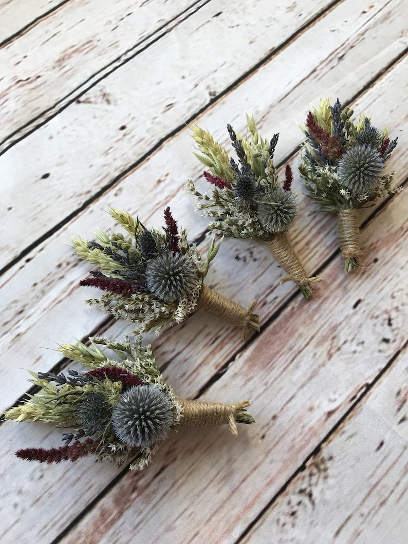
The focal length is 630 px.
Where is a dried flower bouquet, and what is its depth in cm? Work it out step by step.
Pixel: (114, 406)
Edge pixels: (10, 408), (245, 406)
Apparent span = sqrt((245 - 10)^2 + (408 - 406)^2) = 235 px
Physical span: about 13.4 cm
Distance = focal length * physical span / apparent span = 630 * 13.4 / 235 = 35.9 cm
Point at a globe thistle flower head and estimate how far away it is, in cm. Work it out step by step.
Pixel: (142, 416)
Edge pixels: (124, 442), (161, 389)
Apparent span = sqrt((161 - 124)^2 + (442 - 389)^2) = 65 px
Physical span: about 3.5 cm
Distance = focal length * physical span / apparent span = 630 * 3.5 / 65 = 33.9 cm
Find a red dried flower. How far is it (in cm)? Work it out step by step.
Pixel: (59, 452)
Edge pixels: (18, 457), (97, 447)
Apparent span = sqrt((97 - 18)^2 + (457 - 447)^2) = 80 px
Physical span: about 4.4 cm
Distance = focal length * physical span / apparent span = 630 * 4.4 / 80 = 34.6 cm
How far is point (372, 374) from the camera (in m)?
0.39
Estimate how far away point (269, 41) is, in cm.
44.4
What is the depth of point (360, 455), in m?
0.38
